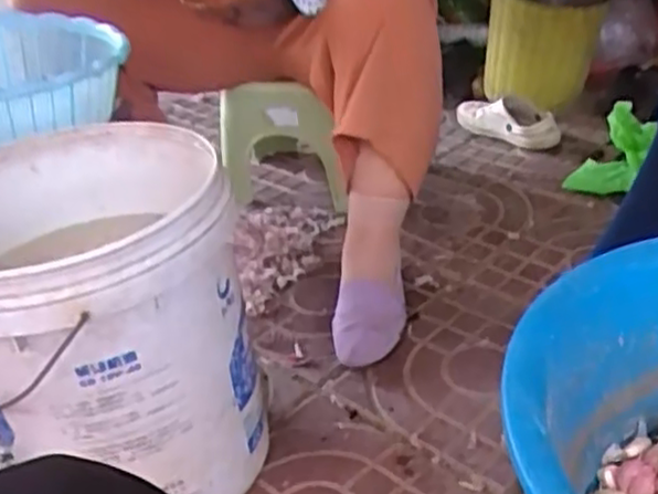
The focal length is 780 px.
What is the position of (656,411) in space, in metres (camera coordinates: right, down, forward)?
(0.215, 0.108, 0.488)

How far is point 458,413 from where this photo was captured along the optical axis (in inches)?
36.66

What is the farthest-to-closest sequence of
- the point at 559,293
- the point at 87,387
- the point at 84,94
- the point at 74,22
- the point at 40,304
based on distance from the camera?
the point at 74,22 → the point at 84,94 → the point at 87,387 → the point at 40,304 → the point at 559,293

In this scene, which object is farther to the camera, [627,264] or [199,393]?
[199,393]

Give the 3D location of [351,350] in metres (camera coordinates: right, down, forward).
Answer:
(0.031, 0.136, 1.018)

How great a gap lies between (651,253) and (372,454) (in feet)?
1.701

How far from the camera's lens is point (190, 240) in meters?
0.693

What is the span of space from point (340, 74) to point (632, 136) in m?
0.701

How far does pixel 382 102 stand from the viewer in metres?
0.923

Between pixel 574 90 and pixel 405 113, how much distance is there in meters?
0.840

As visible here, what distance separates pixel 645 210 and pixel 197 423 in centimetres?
50.1

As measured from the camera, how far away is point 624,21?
1.530 m

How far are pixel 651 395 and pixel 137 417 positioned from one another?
1.563 ft

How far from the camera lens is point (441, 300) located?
3.706 feet

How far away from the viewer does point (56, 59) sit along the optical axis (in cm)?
103.9

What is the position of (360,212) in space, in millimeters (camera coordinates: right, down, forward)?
(43, -45, 1030)

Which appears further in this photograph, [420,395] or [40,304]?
[420,395]

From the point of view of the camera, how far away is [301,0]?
0.888 meters

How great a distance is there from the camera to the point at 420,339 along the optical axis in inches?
41.81

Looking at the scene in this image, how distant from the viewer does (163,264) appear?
677 millimetres

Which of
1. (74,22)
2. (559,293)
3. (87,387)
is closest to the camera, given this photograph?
(559,293)

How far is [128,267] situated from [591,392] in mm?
387

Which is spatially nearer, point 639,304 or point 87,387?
point 639,304
